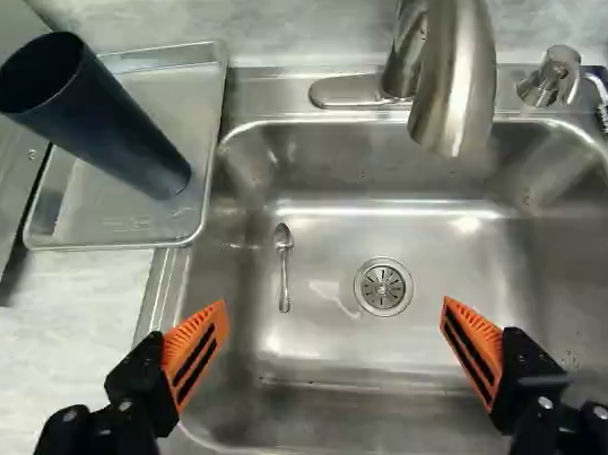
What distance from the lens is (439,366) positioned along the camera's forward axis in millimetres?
443

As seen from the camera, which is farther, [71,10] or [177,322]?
[71,10]

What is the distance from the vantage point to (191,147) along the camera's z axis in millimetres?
410

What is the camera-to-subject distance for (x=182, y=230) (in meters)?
0.358

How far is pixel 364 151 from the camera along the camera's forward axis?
17.52 inches

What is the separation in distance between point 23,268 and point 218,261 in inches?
9.69

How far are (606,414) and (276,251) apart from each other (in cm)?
50.3

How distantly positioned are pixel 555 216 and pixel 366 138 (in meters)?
0.337

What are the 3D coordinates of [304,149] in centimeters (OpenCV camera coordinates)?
(0.3, -12.7, 45.6)

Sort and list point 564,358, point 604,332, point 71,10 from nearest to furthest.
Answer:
point 604,332
point 564,358
point 71,10

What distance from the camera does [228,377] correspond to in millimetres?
410

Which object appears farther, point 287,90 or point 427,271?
point 427,271

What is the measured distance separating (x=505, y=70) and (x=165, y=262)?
1.814ft

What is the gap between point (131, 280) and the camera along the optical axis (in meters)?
0.355

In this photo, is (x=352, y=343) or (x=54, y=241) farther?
(x=352, y=343)

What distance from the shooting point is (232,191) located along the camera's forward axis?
1.455 feet

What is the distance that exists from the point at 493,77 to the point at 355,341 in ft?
1.479

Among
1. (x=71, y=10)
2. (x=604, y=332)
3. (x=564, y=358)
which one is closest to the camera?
(x=604, y=332)

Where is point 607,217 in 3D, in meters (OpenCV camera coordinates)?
(0.398, -0.015, 0.312)

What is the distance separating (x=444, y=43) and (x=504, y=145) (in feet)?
1.089

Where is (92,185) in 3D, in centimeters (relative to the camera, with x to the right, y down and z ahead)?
(-29.4, -5.7, 41.1)

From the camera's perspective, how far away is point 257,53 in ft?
1.480

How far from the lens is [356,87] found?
403mm
